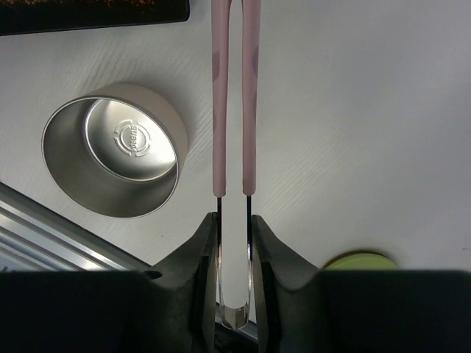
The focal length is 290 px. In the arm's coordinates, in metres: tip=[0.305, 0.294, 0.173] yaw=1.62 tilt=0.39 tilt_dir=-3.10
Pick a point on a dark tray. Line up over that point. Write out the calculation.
Dark tray: at (22, 16)
Going straight down, the gripper lands at: (236, 124)
Error right in the picture ≈ -0.168 m
Error up in the picture ≈ 0.098 m
Picture right, in the arm's axes = (cos(yaw), sin(yaw)) = (cos(1.62), sin(1.62)) = (-0.049, 0.999)
Picture up, in the arm's axes = (-sin(yaw), cos(yaw)) = (-0.999, -0.049)
Move = error right × picture right + error up × picture up = -0.168 × (-0.049, 0.999) + 0.098 × (-0.999, -0.049) = (-0.090, -0.173) m
Goal = tip + move = (0.305, 0.294) + (-0.090, -0.173) = (0.215, 0.121) m
Distance to move = √((-0.090)² + (-0.173)²) = 0.195 m
Lined up already (within 0.02 m)? 0.195 ≥ 0.02, so no
